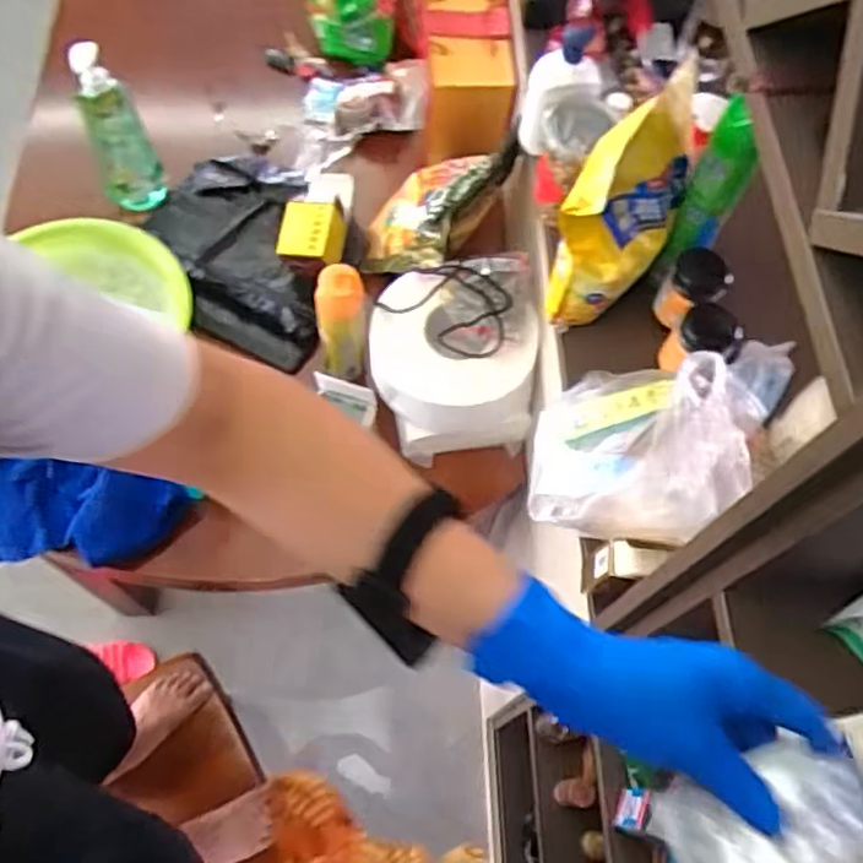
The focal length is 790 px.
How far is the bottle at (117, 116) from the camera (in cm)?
126.0
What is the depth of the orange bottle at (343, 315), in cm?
110.2
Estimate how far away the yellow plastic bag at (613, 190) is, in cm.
88.8
